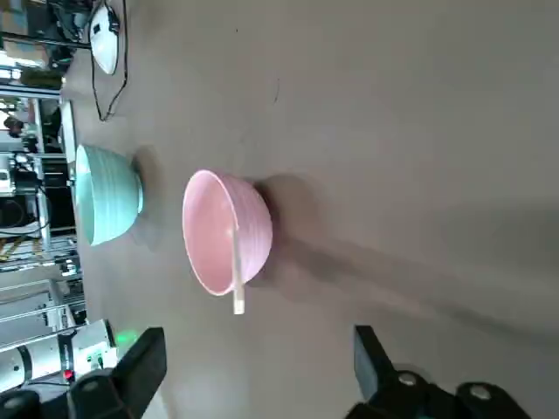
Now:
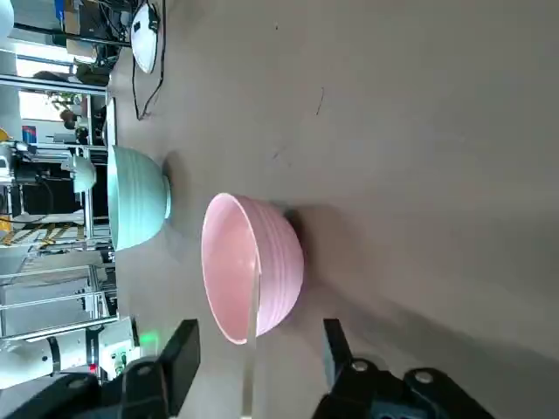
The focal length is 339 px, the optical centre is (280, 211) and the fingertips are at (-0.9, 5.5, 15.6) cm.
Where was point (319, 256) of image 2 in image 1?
[286, 218]
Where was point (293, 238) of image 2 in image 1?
[263, 205]
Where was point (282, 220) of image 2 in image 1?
[253, 190]
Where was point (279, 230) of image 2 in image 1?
[251, 197]
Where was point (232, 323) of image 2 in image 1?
[215, 281]
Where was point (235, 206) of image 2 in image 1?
[213, 180]
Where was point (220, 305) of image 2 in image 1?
[203, 269]
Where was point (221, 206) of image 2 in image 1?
[200, 182]
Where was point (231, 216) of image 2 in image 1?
[209, 191]
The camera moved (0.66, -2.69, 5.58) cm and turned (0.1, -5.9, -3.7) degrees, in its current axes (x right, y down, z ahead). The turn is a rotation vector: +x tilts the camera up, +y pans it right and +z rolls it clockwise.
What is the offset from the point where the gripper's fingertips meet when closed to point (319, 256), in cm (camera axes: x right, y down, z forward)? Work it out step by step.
Same point in image 1: (286, 218)
Lens distortion: small
With the camera's turn undone = (286, 218) rotated by (-0.1, 5.9, 3.7) degrees = (321, 220)
Parallax in y = 220 - 256 = -36 px
Pixels from centre = 220 - 211 = 9 px
Depth = (focal length * move down - pixels from centre * move ahead) / parallax = (339 * (-2.69) - 9 * 5.58) / (-36) = (-911.91 - 50.22) / (-36) = -962.13 / (-36) = 26.7 cm
Right of the camera = (x - centre x) * depth / focal length = (319 - 280) * 26.7 / 339 = 3.1 cm
Down from the camera = (y - centre y) * depth / focal length = (256 - 211) * 26.7 / 339 = 3.5 cm
Offset = (right, down, depth) - fingertips = (3.1, 3.5, 26.7) - (-0.9, 5.5, 15.6) = (4.0, -2.0, 11.1) cm
Would closing now pinch that exact spot? no
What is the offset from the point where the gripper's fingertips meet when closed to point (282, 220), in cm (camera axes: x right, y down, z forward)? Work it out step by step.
Same point in image 1: (253, 190)
Lens distortion: small
With the camera's turn undone = (253, 190) rotated by (-0.1, 5.9, 3.7) degrees = (289, 190)
Parallax in y = 190 - 220 = -30 px
Pixels from centre = 190 - 211 = -21 px
Depth = (focal length * move down - pixels from centre * move ahead) / parallax = (339 * (-2.69) - (-21) * 5.58) / (-30) = (-911.91 - (-117.18)) / (-30) = -794.73 / (-30) = 26.5 cm
Right of the camera = (x - centre x) * depth / focal length = (282 - 280) * 26.5 / 339 = 0.2 cm
Down from the camera = (y - centre y) * depth / focal length = (220 - 211) * 26.5 / 339 = 0.7 cm
Offset = (right, down, depth) - fingertips = (0.2, 0.7, 26.5) - (-0.9, 5.5, 15.6) = (1.1, -4.8, 10.9) cm
Would closing now pinch that exact spot? no
